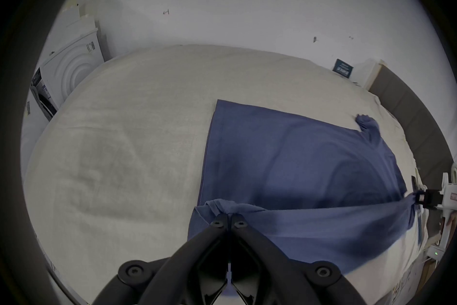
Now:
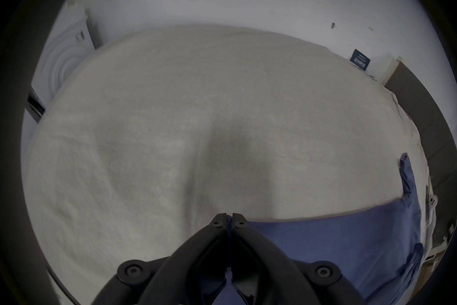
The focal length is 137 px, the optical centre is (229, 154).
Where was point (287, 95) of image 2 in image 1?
[263, 102]
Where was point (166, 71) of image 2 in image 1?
[177, 86]
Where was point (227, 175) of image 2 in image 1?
[220, 148]
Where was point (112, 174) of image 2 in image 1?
[141, 151]
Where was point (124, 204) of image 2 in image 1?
[150, 168]
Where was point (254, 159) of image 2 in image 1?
[237, 140]
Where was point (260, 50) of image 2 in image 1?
[247, 69]
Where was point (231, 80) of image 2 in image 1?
[224, 94]
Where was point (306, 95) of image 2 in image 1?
[279, 101]
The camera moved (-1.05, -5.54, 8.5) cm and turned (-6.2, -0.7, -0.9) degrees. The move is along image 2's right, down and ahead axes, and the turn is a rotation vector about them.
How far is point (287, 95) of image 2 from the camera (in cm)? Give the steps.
In image 1: (263, 102)
Lens distortion: too large to triangulate
Estimated depth ≈ 20.2 cm
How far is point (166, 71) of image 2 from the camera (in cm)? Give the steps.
In image 1: (177, 86)
Lens distortion: too large to triangulate
Estimated depth ≈ 21.2 cm
